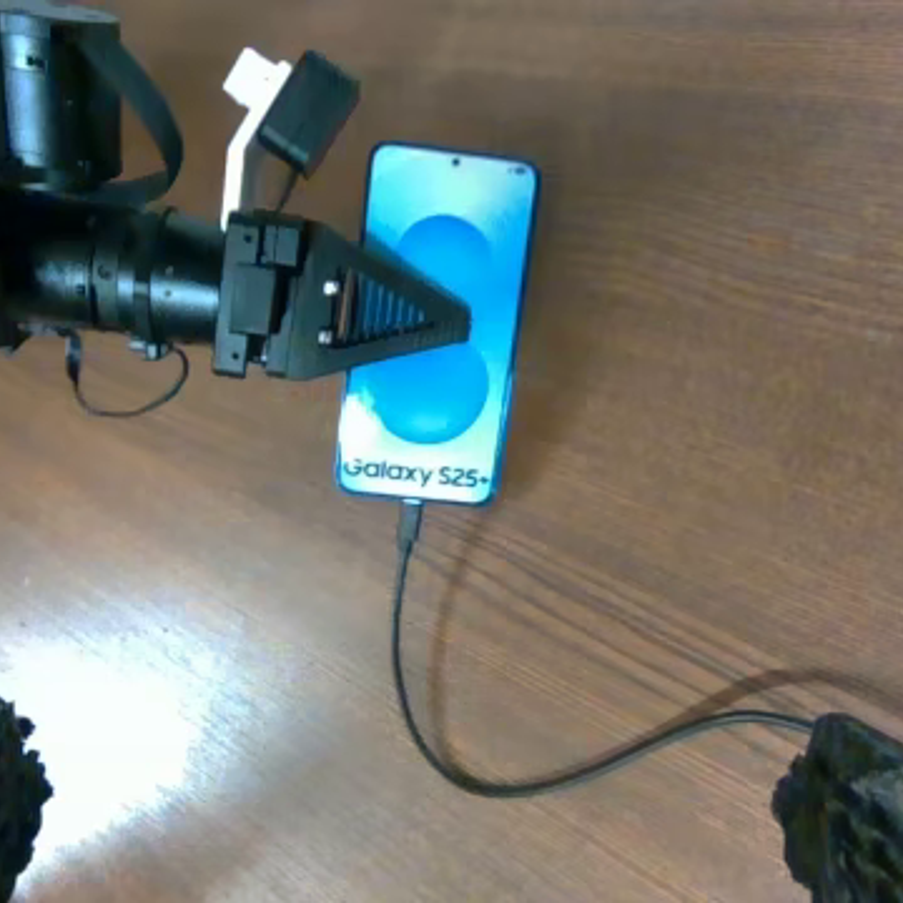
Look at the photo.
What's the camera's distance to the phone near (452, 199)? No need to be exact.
0.36 meters
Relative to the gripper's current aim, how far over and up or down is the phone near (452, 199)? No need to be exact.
0.01 meters to the right, then 0.02 meters up
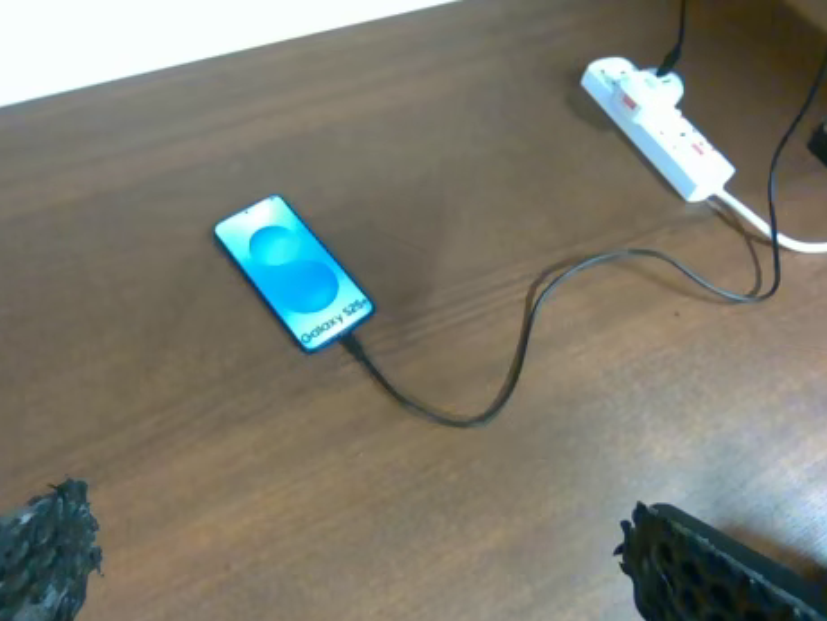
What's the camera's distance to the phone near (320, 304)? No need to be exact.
0.51 meters
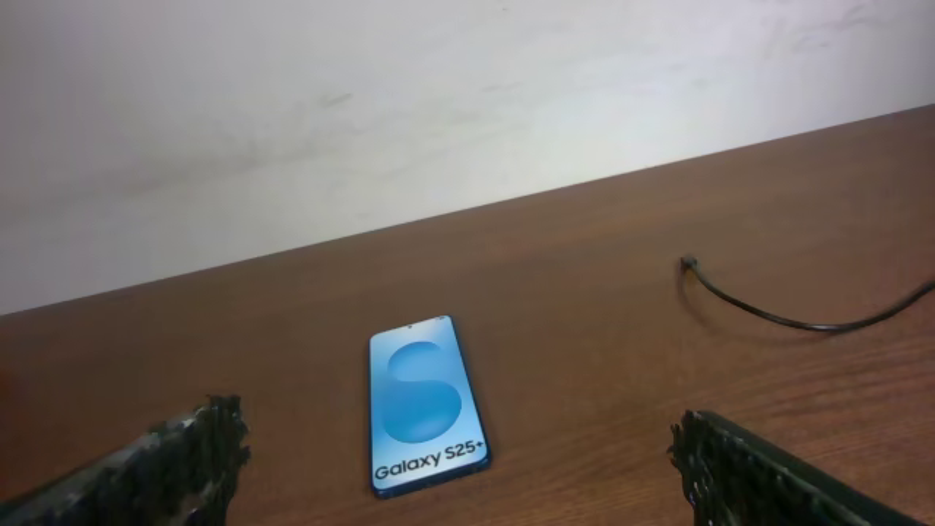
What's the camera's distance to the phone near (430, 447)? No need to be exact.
0.30 meters
